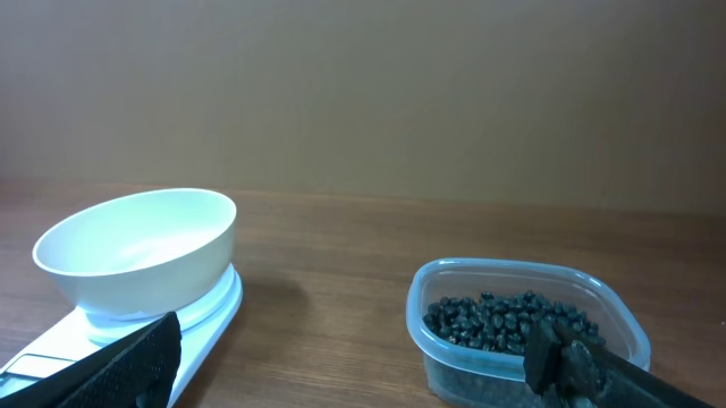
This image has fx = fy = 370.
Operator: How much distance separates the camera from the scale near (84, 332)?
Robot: 0.326 metres
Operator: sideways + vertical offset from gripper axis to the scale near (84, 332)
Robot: left 0.247 metres, down 0.170 metres
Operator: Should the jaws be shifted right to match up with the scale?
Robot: no
